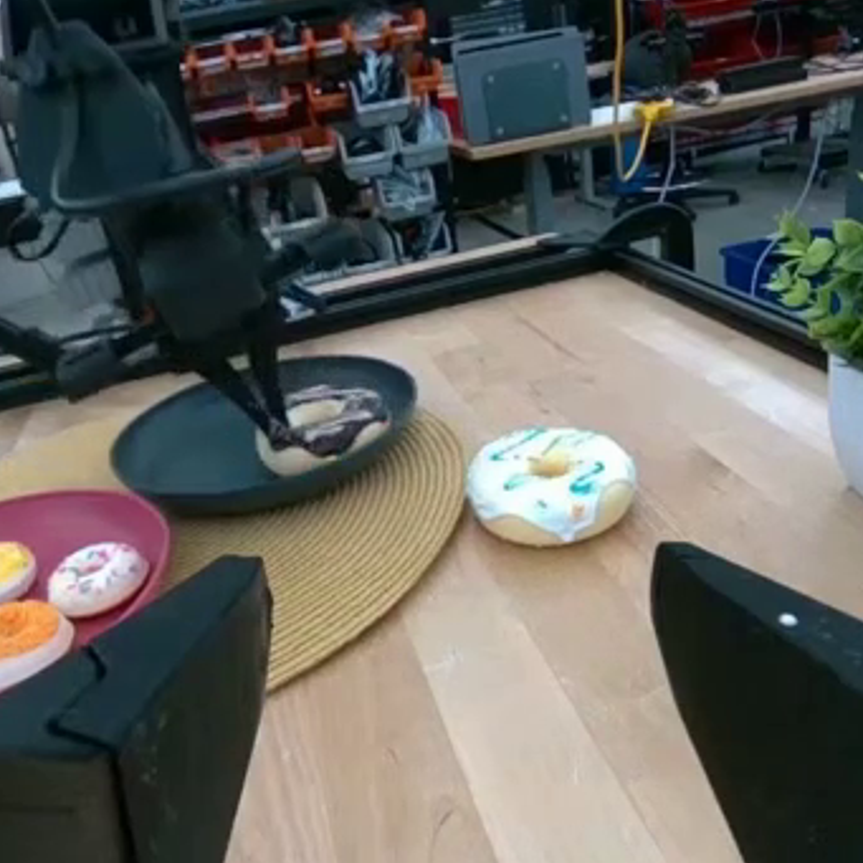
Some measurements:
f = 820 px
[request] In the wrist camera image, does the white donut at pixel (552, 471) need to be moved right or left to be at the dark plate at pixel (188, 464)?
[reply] left
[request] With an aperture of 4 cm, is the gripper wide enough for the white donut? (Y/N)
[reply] N
